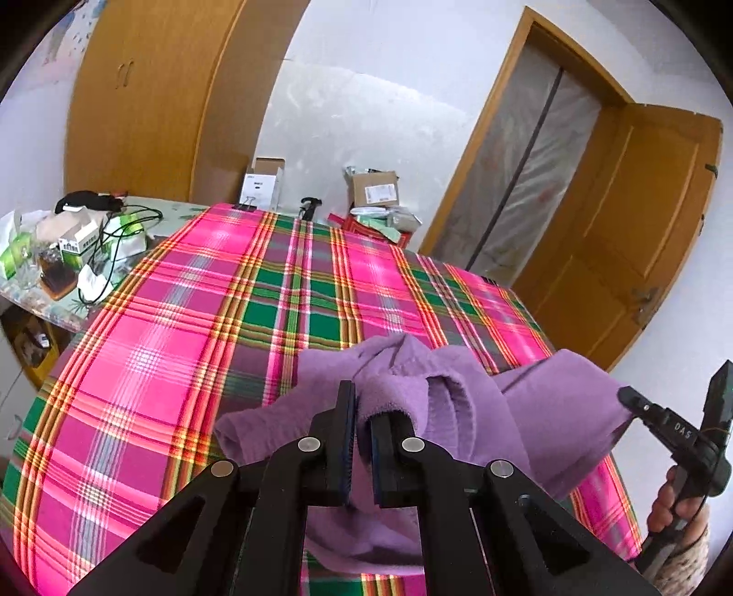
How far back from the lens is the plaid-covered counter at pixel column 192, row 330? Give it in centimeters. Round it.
Approximately 25 centimeters.
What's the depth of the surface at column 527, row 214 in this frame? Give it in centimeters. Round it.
Roughly 153 centimeters.
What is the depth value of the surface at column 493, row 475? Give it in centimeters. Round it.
Estimated at 6 centimeters.
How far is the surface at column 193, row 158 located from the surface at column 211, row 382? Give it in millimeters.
About 808 millimeters, straight-line.
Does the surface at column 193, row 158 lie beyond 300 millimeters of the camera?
yes
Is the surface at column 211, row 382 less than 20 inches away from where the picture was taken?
yes
